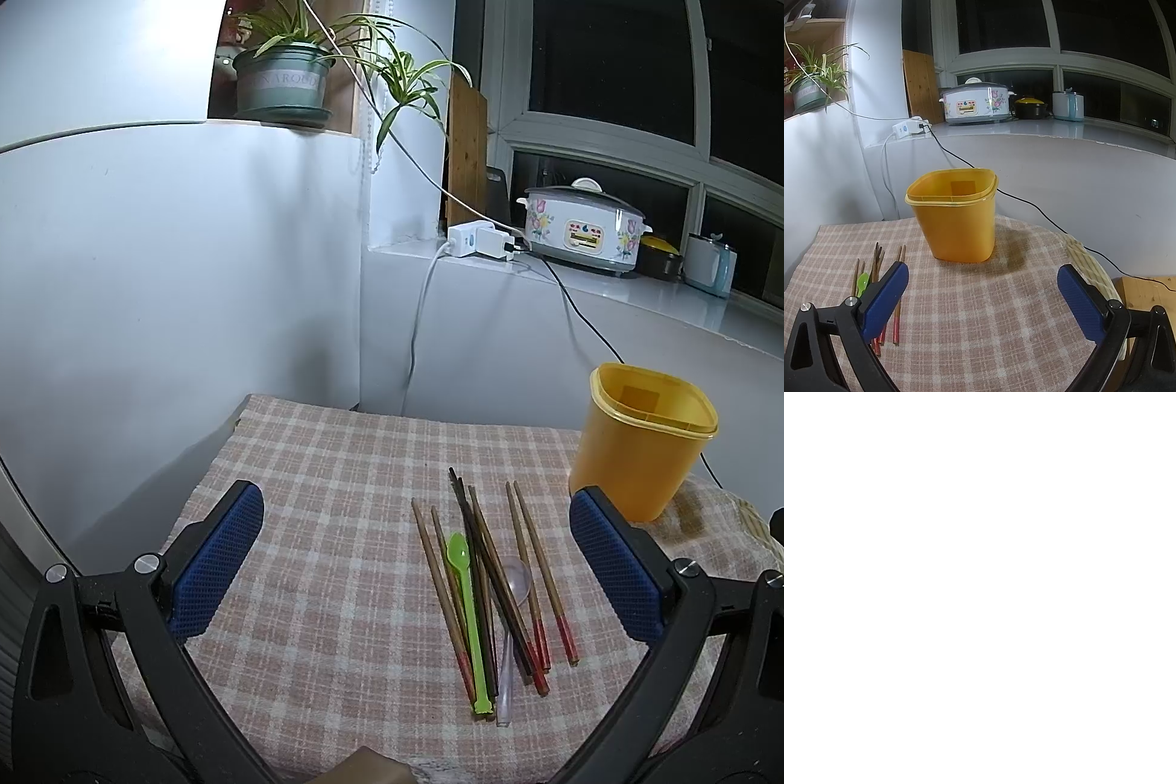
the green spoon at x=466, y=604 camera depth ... 26 centimetres.
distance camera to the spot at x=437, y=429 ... 48 centimetres.
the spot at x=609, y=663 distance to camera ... 20 centimetres.
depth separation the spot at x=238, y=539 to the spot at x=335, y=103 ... 37 centimetres.
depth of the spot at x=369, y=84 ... 44 centimetres.
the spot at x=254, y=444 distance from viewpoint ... 43 centimetres.
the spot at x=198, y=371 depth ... 42 centimetres.
